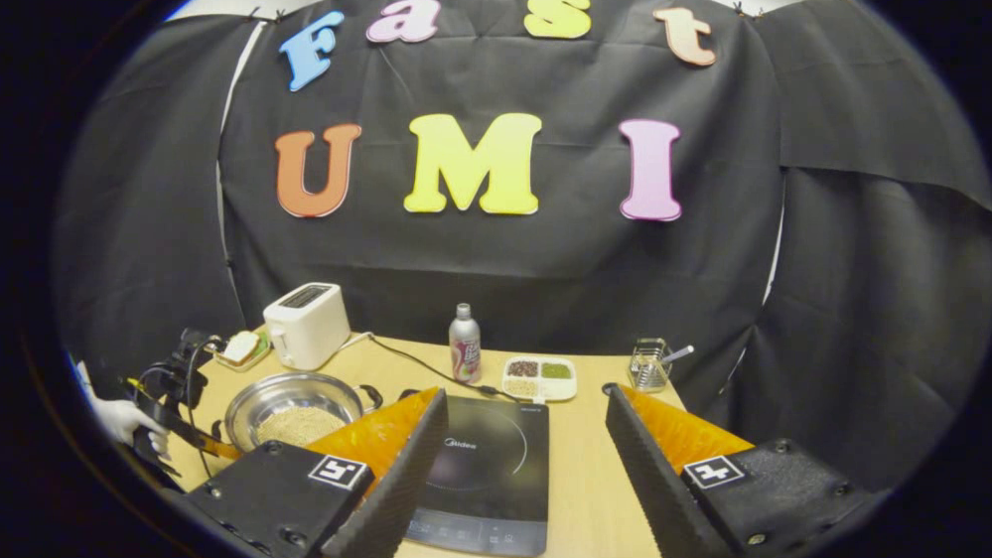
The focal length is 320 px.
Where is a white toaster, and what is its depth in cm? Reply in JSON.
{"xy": [307, 321], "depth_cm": 59.0}
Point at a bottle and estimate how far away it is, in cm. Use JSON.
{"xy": [466, 334], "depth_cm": 62.1}
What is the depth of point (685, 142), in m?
0.704
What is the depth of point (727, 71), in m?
0.636
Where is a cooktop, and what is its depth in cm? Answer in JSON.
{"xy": [484, 497], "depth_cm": 31.3}
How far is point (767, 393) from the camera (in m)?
0.666
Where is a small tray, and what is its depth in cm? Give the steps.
Position in the image: (532, 383)
Endpoints: (501, 379), (576, 379)
Size in pixels = 576 − 501 = 75 px
True size ≈ 16.2 cm
Distance from the camera = focal length × true size / size in pixels = 320 × 16.2 / 75 = 69.1 cm
